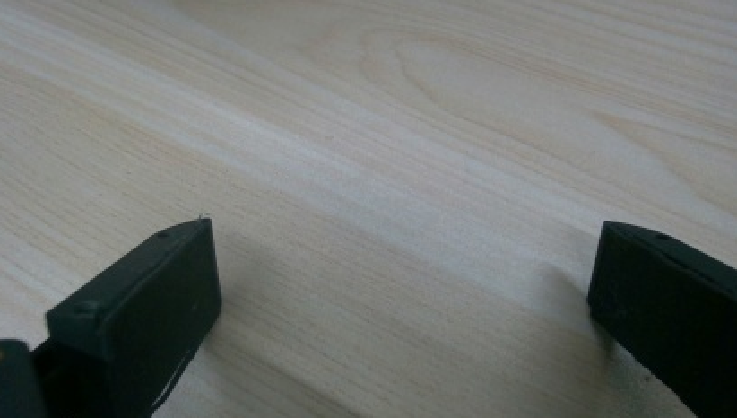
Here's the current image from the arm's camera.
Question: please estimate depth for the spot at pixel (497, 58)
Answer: In camera coordinates, the spot at pixel (497, 58) has a depth of 13.5 cm.

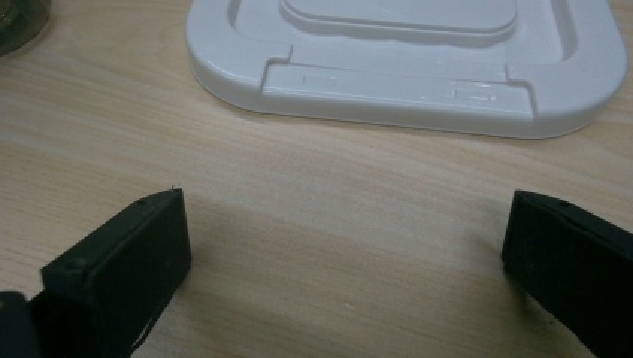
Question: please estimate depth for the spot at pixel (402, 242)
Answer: In camera coordinates, the spot at pixel (402, 242) has a depth of 9.9 cm.

